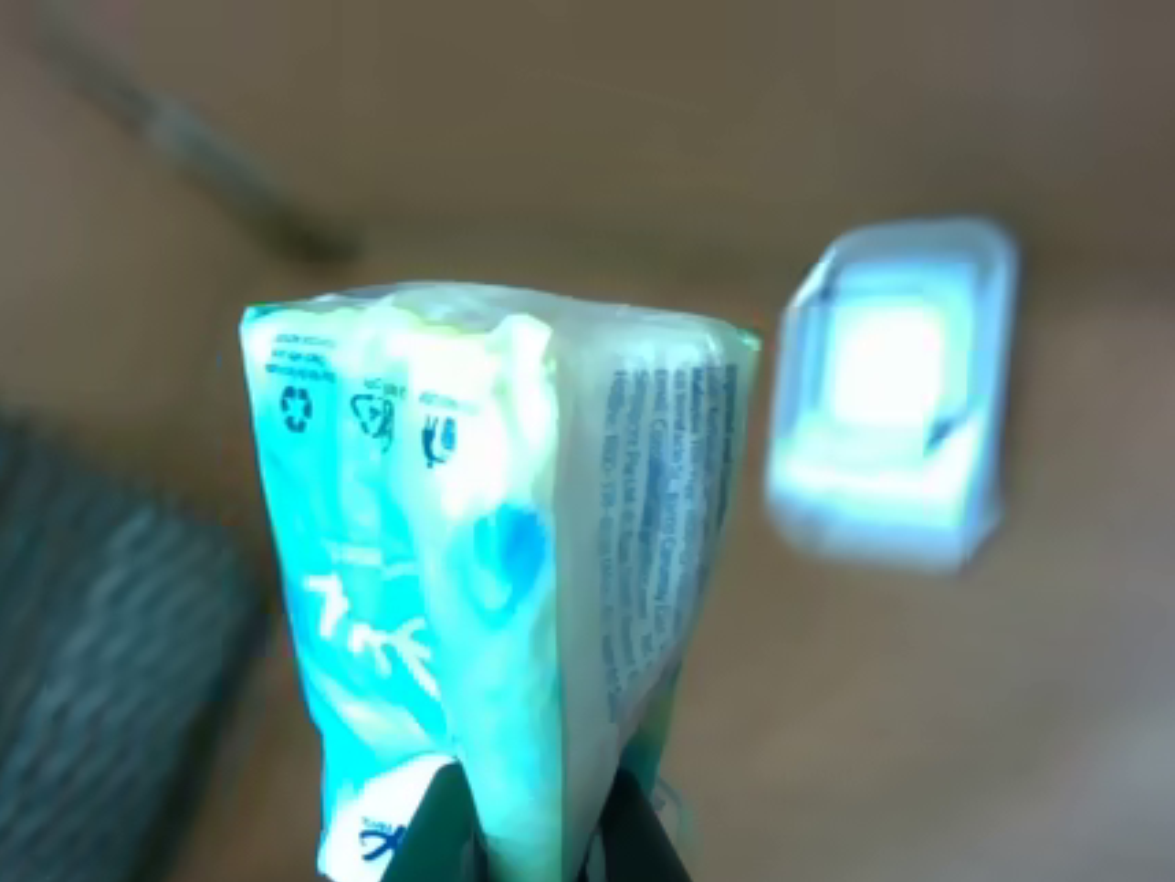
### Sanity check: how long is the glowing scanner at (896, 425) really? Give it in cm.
16.1 centimetres

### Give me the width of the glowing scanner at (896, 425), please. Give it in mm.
97 millimetres

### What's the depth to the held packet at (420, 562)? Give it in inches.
3.0 inches

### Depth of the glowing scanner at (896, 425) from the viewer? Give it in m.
0.388 metres

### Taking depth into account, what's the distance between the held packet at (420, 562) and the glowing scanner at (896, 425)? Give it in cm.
35.1 centimetres

